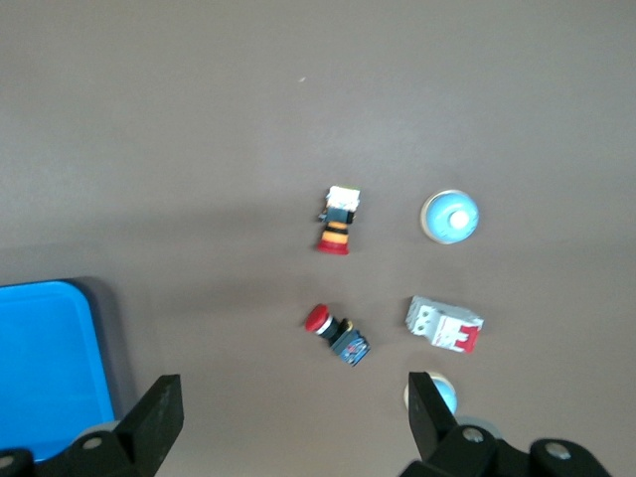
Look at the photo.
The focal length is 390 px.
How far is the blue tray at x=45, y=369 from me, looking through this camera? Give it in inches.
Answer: ~18.9 inches
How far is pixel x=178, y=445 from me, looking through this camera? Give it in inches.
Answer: ~20.0 inches
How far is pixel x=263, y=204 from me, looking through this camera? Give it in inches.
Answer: ~18.2 inches
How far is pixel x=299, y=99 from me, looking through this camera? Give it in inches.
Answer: ~17.5 inches
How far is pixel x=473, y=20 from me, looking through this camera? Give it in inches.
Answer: ~17.2 inches
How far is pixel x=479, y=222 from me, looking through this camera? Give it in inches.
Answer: ~18.7 inches
